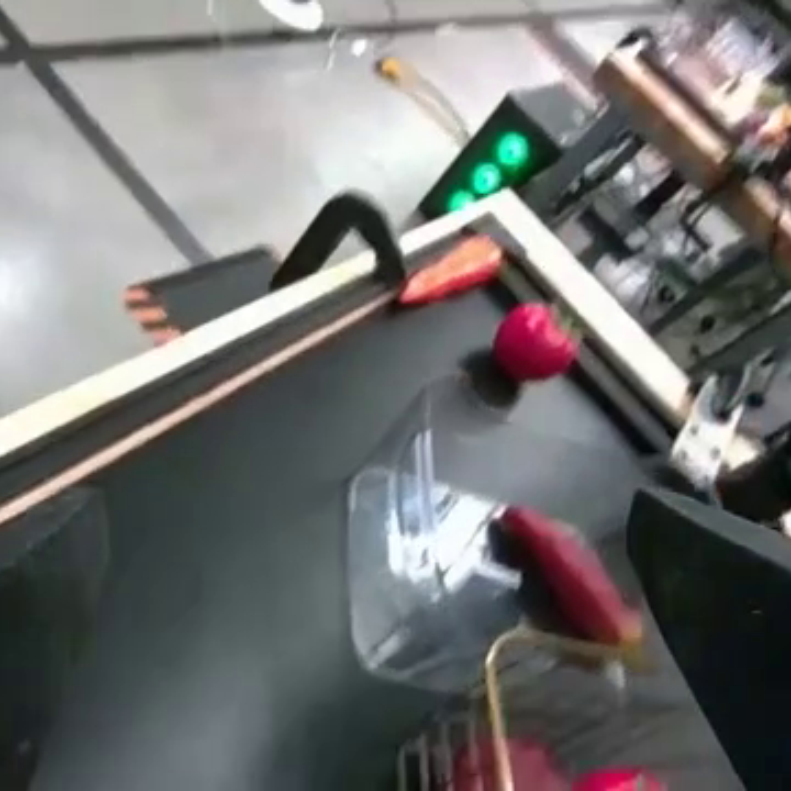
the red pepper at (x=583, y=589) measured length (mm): 111
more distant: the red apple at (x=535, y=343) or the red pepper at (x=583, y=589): red apple
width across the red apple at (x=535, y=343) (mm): 67
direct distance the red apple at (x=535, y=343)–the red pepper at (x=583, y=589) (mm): 211
